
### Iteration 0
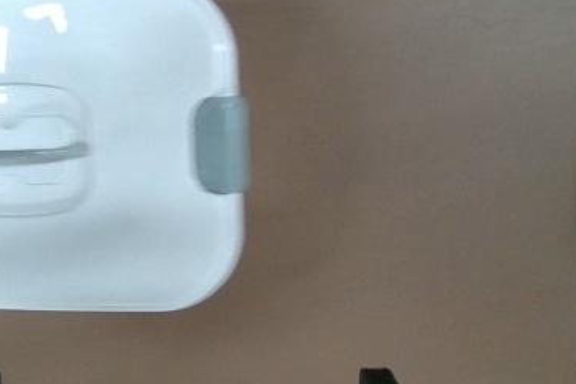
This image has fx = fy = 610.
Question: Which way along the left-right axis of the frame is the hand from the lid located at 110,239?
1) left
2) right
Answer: 2)

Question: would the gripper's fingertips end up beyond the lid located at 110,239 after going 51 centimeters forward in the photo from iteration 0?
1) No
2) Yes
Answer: 2)


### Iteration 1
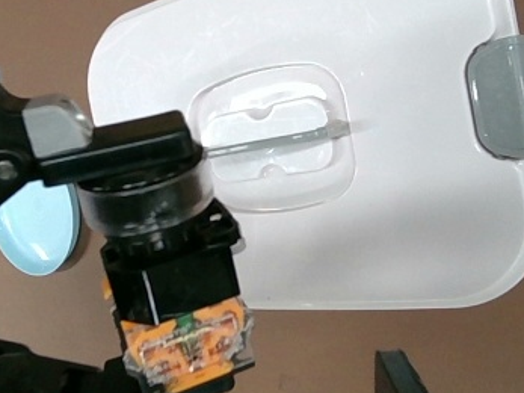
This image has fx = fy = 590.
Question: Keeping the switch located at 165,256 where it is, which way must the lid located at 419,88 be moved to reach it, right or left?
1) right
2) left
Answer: 2)

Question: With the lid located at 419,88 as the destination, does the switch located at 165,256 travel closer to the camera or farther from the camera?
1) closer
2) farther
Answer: 2)

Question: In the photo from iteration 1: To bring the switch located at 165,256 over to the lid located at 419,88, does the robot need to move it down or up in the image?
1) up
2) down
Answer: 1)

